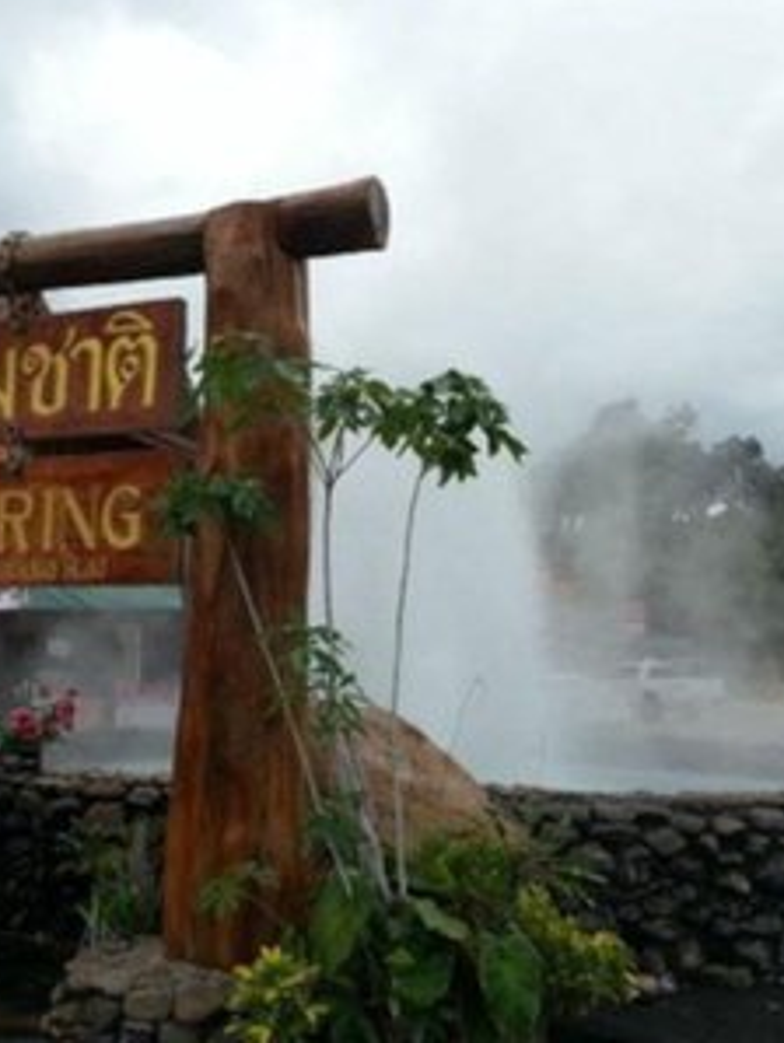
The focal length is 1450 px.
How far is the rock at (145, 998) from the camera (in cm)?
530.9
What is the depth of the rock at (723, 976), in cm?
804.7
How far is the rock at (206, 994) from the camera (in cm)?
523.4
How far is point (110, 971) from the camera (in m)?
5.582
